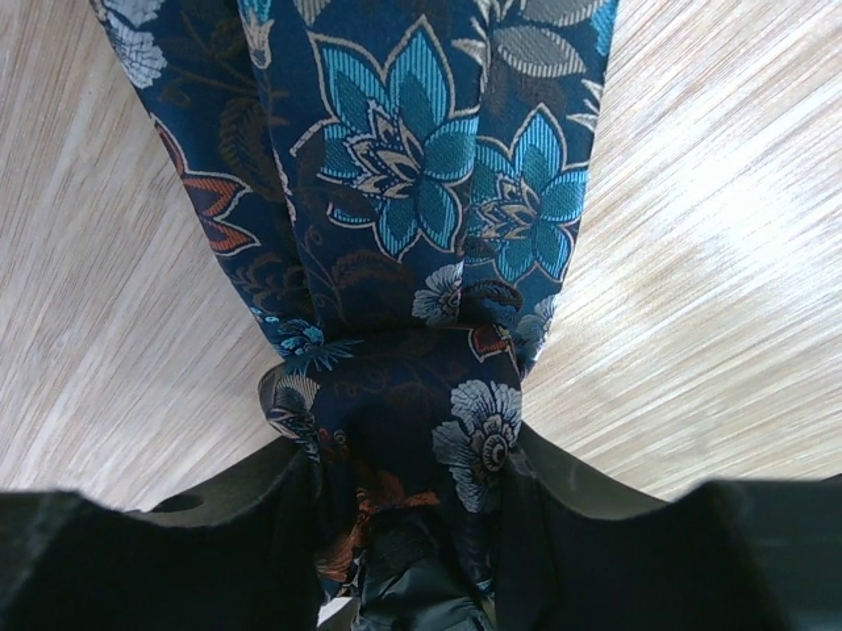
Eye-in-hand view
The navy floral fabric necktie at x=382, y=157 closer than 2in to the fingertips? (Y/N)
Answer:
N.
